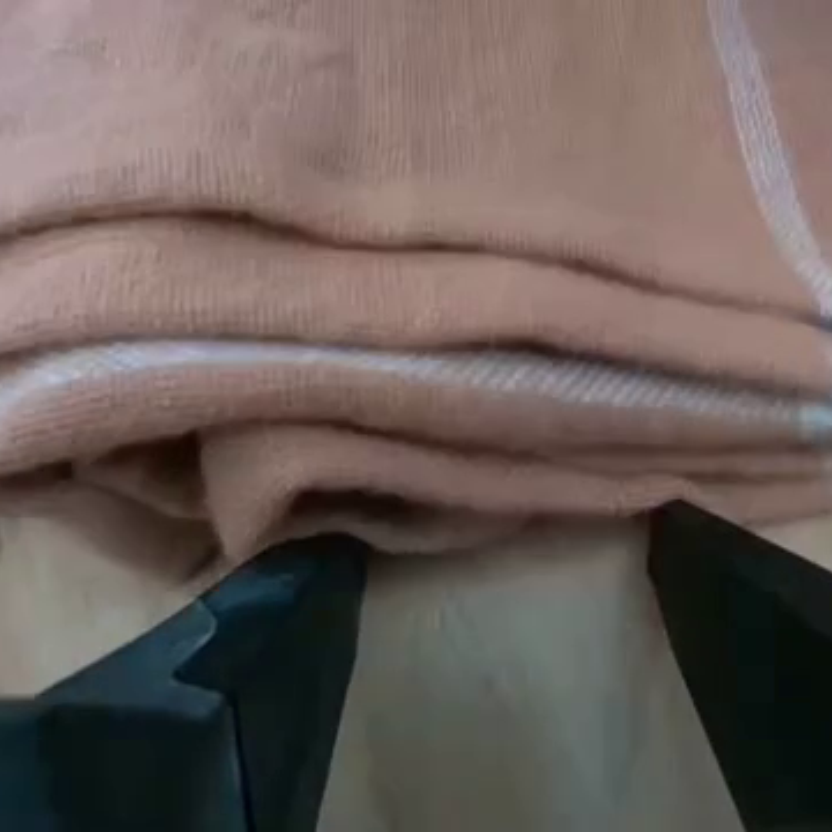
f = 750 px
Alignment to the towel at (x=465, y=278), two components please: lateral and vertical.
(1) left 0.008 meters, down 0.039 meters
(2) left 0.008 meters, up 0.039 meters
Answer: (2) left 0.008 meters, up 0.039 meters
